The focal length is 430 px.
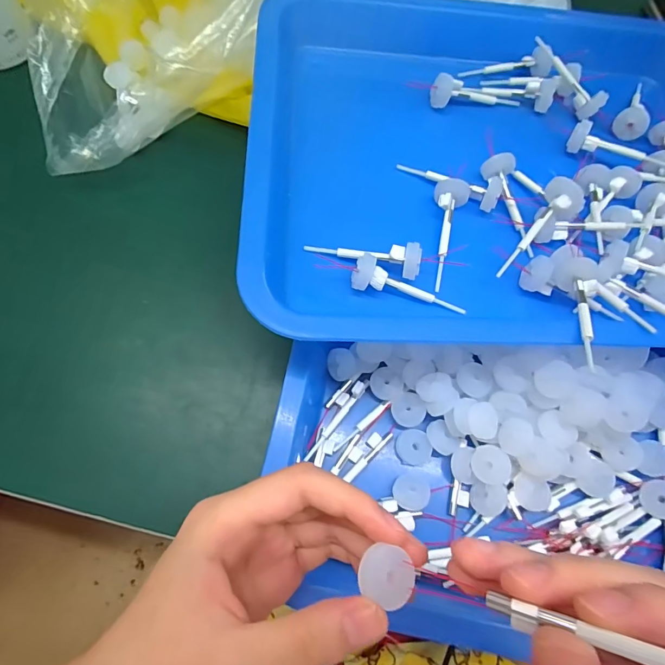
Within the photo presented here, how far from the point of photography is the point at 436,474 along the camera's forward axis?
26.2cm

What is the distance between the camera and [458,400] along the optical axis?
0.251m

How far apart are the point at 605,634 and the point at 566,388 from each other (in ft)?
0.482

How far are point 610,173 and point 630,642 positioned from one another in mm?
266

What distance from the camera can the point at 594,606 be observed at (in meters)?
0.114

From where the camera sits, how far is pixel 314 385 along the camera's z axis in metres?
0.275

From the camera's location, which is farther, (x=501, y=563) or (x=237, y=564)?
(x=237, y=564)

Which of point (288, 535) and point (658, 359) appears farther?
point (658, 359)

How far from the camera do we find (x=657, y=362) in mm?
275

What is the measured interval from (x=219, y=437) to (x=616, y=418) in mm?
231

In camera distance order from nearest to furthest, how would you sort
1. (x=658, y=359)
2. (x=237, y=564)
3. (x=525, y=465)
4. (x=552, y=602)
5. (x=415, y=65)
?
(x=552, y=602) < (x=237, y=564) < (x=525, y=465) < (x=658, y=359) < (x=415, y=65)

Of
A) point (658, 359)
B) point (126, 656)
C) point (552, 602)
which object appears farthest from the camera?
point (658, 359)

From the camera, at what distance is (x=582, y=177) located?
0.904ft

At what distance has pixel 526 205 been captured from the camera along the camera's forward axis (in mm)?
270

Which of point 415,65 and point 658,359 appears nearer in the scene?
point 658,359

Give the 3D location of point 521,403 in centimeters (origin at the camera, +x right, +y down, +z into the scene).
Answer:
(11.0, 4.1, 25.2)

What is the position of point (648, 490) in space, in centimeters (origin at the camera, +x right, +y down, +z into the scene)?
(18.4, 9.2, 25.1)

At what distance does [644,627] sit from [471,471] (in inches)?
5.61

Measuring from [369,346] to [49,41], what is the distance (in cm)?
29.8

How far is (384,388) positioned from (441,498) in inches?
2.90

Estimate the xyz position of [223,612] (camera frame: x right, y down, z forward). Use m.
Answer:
(-0.039, 0.100, 0.154)

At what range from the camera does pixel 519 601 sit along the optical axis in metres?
0.123

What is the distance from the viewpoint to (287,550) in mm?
187
